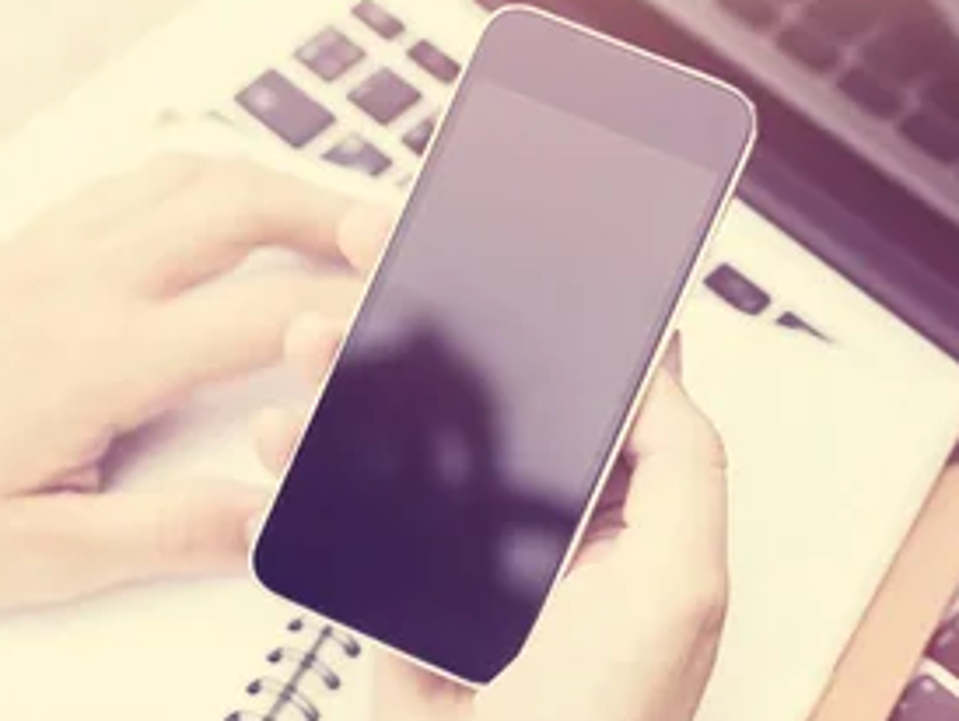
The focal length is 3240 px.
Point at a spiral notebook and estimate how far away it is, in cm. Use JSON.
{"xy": [292, 687], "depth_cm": 67.7}
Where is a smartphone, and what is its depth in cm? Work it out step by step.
Position in the image: (502, 344)
Edge pixels: (376, 638), (635, 50)
Apparent size = sqrt((635 - 376)^2 + (638 - 50)^2) = 643 px
Actual size ≈ 13.0 cm
Depth = focal length * actual size / apparent size = 3240 * 13.0 / 643 = 65.5 cm
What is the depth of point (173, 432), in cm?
71.1
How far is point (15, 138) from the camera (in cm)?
76.6
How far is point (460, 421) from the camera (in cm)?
65.1
